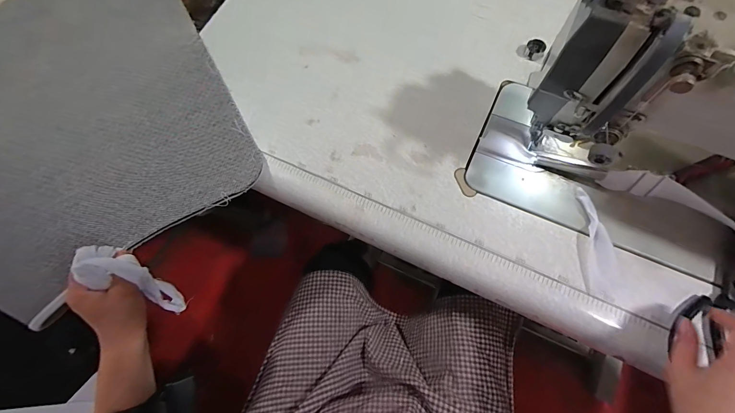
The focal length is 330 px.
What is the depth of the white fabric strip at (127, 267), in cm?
40.3
